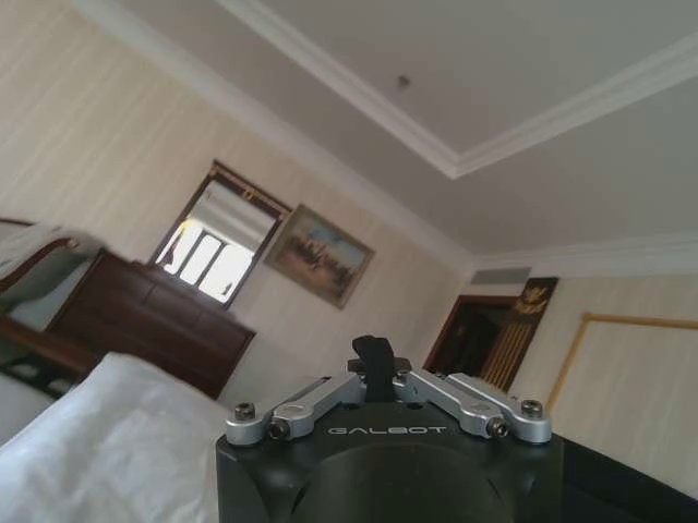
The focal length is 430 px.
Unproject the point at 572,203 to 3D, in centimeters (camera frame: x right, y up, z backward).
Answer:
(135.3, 39.7, -263.1)

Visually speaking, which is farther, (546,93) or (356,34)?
(356,34)

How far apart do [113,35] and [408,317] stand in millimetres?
3327

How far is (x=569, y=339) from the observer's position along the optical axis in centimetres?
267.9

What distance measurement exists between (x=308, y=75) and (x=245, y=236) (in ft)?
4.430

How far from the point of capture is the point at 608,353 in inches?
94.03

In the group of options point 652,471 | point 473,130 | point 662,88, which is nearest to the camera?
point 662,88

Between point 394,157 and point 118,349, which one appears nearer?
point 118,349

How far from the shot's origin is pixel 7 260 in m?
2.433

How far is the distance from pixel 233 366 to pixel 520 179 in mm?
2282

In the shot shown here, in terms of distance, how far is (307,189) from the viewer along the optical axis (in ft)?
12.220

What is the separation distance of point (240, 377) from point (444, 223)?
2.183m

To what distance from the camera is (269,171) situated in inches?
142.79

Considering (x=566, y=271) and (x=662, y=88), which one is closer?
(x=662, y=88)

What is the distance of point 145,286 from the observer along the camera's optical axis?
9.377ft

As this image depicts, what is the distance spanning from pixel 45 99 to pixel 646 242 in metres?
4.167

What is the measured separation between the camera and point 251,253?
351.0 centimetres

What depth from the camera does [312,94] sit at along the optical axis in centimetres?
299.8

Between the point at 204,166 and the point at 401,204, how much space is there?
171.9 centimetres

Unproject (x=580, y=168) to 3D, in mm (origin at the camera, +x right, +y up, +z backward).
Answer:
(1237, 538, -2311)

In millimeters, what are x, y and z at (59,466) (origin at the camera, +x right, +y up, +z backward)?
(-466, -318, -681)

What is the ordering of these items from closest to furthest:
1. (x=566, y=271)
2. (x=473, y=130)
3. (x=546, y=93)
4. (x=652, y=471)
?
(x=652, y=471) → (x=546, y=93) → (x=473, y=130) → (x=566, y=271)

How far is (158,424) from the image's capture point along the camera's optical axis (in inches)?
42.07
